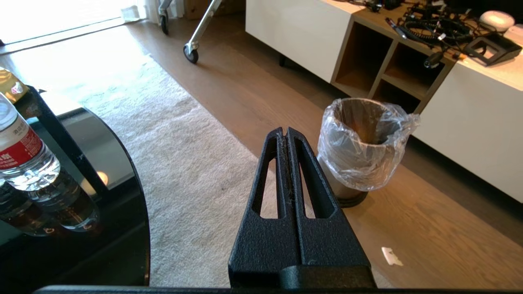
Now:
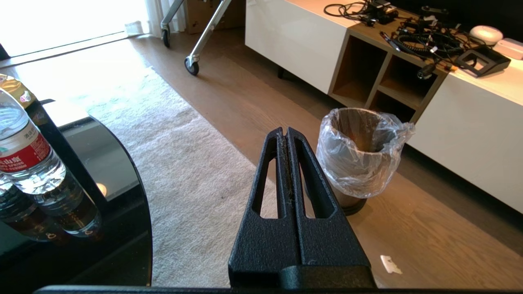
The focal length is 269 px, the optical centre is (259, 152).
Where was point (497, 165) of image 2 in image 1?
[503, 157]
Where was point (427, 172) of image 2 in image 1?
[430, 163]
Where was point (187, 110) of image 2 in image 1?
[187, 99]
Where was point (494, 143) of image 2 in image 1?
[501, 134]
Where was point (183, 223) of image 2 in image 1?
[183, 214]
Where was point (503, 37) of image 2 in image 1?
[515, 23]
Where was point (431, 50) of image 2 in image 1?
[439, 38]
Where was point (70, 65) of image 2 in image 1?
[66, 52]
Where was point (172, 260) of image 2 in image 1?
[173, 252]
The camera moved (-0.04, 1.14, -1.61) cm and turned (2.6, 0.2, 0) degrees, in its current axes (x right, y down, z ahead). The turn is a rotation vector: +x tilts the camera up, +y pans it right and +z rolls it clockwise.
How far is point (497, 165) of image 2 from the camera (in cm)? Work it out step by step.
Match in image 1: (503, 157)
Lens distortion: small
Corrected for the turn = (503, 157) rotated by (-2.6, -0.2, 0) degrees = (502, 169)
Shift in x = 502 − 497 = 5 px, too small to triangulate
Depth by eye ≈ 82.2 cm
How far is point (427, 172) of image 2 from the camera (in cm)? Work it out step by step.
Match in image 1: (430, 163)
Lens distortion: small
Corrected for the turn = (430, 163) rotated by (-2.6, -0.2, 0) degrees = (429, 175)
Shift in y = 175 − 172 = 3 px, too small to triangulate
Depth by eye ≈ 107.7 cm
